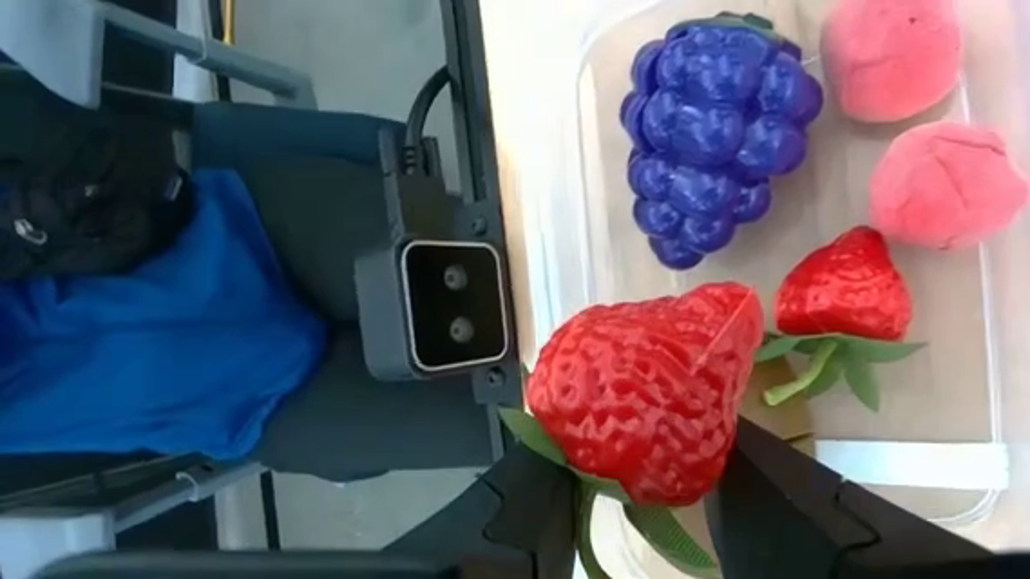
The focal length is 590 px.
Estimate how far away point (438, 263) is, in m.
0.191
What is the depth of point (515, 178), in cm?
21.9
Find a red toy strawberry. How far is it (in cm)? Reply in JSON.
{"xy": [842, 313], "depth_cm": 13.6}
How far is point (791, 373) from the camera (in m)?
0.146
